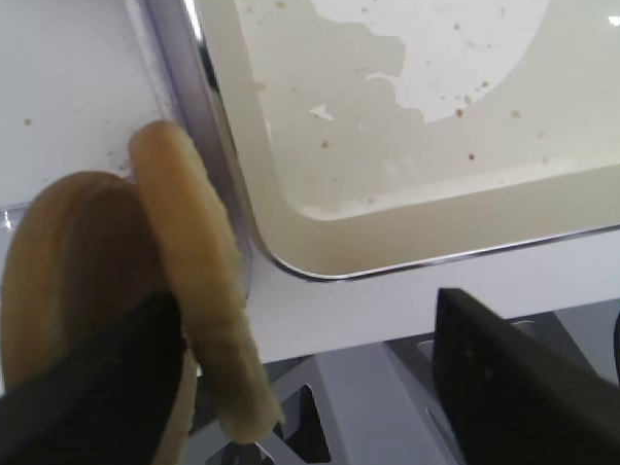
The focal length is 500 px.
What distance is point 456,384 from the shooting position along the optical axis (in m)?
0.093

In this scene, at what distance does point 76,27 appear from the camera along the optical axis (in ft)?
0.482

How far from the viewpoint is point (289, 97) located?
0.532ft

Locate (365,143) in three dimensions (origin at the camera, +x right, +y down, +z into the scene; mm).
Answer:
(19, -31, 173)

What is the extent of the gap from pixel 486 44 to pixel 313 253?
0.088 m

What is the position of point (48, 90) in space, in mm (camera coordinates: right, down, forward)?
(-81, -44, 156)

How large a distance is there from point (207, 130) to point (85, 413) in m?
0.112

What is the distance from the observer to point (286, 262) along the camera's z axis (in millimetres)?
169

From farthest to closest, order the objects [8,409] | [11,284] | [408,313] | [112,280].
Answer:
1. [408,313]
2. [112,280]
3. [11,284]
4. [8,409]

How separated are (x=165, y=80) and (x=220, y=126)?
31mm

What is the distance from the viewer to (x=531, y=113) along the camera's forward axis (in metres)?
0.173

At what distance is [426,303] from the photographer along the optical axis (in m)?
0.108

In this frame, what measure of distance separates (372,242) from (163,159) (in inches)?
3.55

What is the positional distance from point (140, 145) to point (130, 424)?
63mm

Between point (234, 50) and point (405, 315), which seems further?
point (405, 315)

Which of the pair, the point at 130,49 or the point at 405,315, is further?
the point at 405,315

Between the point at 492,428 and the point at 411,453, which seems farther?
the point at 411,453

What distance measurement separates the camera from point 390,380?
0.454 metres

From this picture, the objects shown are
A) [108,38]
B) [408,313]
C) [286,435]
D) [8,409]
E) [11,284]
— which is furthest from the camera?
[286,435]

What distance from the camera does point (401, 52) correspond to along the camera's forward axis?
0.518 ft

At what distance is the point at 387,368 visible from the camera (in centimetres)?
46.1

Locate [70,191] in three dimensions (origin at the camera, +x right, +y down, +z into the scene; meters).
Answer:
(-0.055, -0.009, 0.115)
